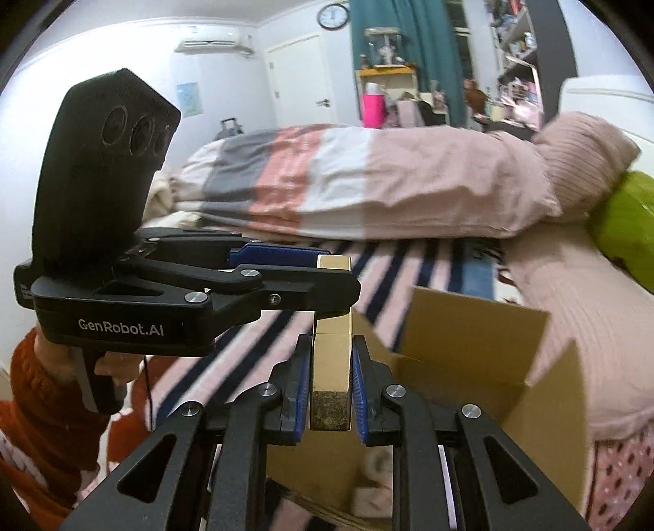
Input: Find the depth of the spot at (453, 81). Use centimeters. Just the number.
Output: 174.1
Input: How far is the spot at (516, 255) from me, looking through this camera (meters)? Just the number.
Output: 0.417
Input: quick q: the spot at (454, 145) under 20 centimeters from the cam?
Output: no
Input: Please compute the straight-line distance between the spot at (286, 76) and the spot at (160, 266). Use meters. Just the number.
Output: 3.720
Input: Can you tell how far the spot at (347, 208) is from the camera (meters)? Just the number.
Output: 0.549
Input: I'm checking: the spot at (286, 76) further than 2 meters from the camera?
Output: yes
